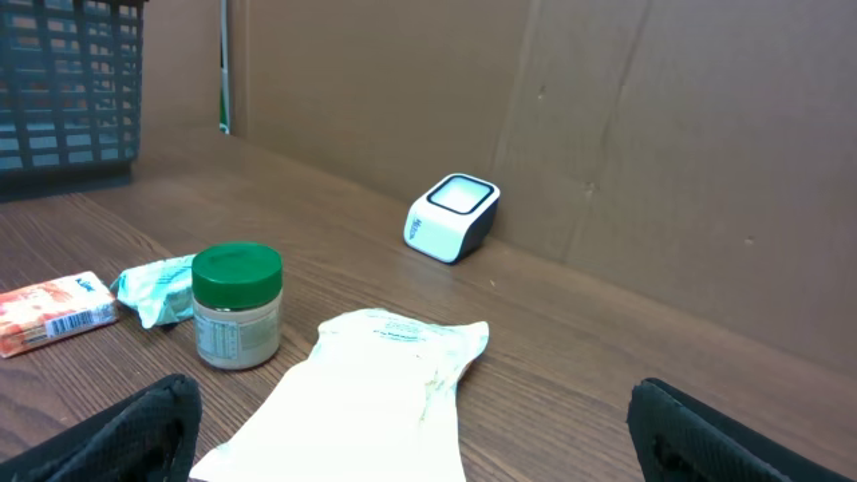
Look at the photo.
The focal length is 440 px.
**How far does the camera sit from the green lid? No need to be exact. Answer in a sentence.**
Looking through the camera, the green lid is about 326 mm away.

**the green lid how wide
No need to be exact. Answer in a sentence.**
In reality, the green lid is 62 mm wide.

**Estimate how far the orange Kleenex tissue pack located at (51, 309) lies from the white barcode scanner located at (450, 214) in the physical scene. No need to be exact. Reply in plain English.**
Straight-line distance, the white barcode scanner located at (450, 214) to the orange Kleenex tissue pack located at (51, 309): 410 mm.

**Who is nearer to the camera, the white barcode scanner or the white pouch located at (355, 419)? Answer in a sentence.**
Comparing the white barcode scanner and the white pouch located at (355, 419), the smaller distance from the camera belongs to the white pouch.

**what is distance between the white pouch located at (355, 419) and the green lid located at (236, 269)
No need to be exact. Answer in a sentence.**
A string stretched from the white pouch located at (355, 419) to the green lid located at (236, 269) would measure 141 mm.

